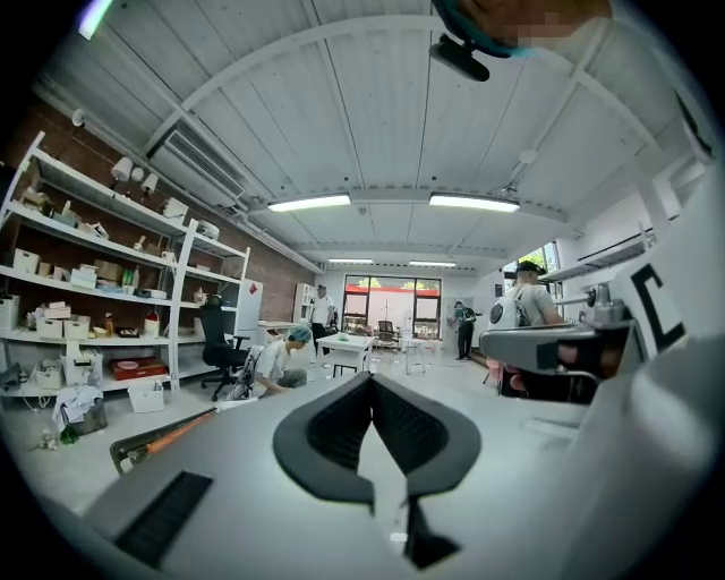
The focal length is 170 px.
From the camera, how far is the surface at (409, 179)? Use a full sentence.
From the viewpoint of this photo, the surface at (409, 179) is 2.03 meters away.
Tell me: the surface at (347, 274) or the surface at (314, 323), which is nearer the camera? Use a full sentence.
Between the surface at (347, 274) and the surface at (314, 323), the one more in the foreground is the surface at (314, 323).
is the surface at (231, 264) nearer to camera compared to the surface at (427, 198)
no
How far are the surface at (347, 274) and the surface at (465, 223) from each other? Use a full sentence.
The real-world distance between the surface at (347, 274) and the surface at (465, 223) is approximately 3.91 meters.
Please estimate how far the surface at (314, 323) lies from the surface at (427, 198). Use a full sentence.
In the real scene, the surface at (314, 323) and the surface at (427, 198) are separated by 3.09 meters, point to point.
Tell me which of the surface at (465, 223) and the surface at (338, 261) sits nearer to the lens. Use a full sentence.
Checking the surface at (465, 223) against the surface at (338, 261), the one with less depth is the surface at (465, 223).
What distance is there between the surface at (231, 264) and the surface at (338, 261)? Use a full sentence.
Taking depth into account, the surface at (231, 264) and the surface at (338, 261) are 2.70 meters apart.
